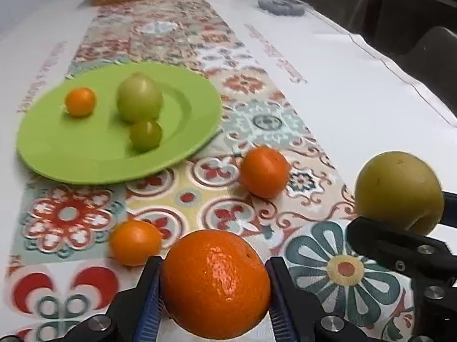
Which sits in front relative to the camera, the orange at (214,288) or the green apple at (398,190)?
a. the orange
b. the green apple
Answer:
a
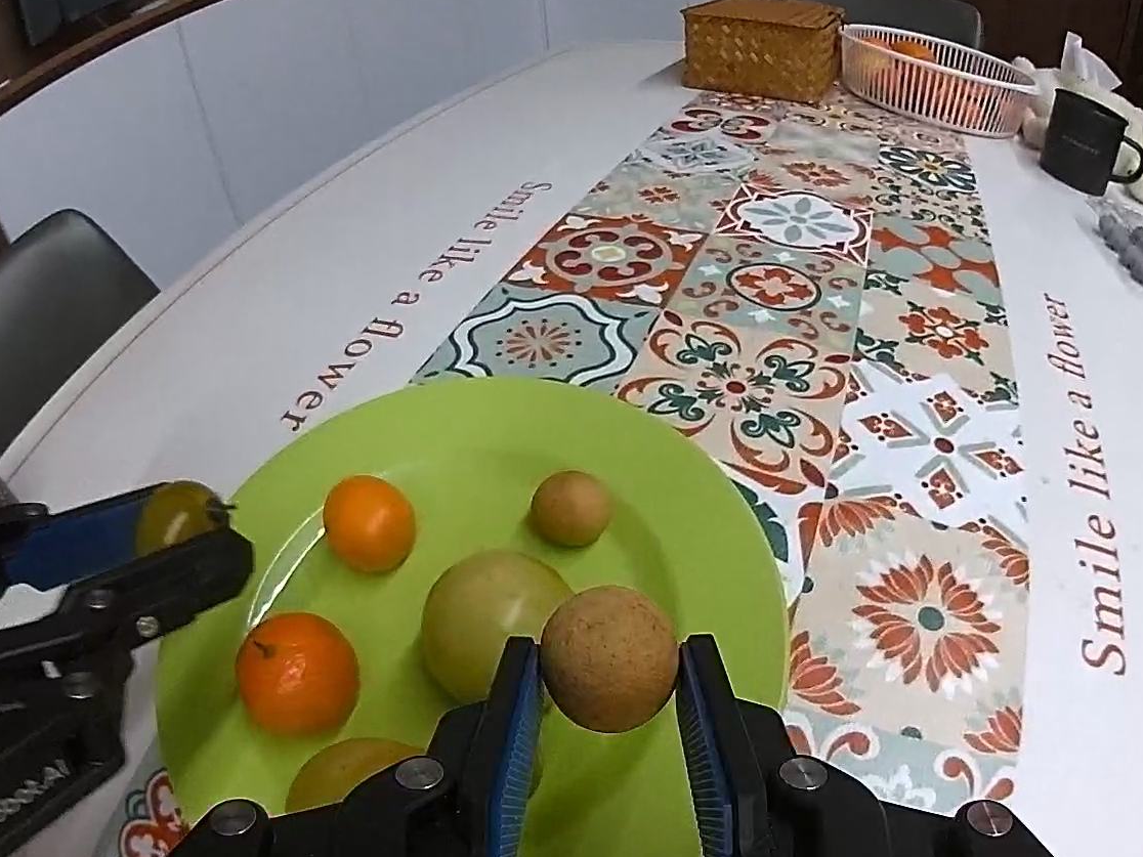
Which sits in front relative to the camera, the orange at (295,659) or the brown round fruit at (608,641)?
a. the brown round fruit
b. the orange
Answer:
a
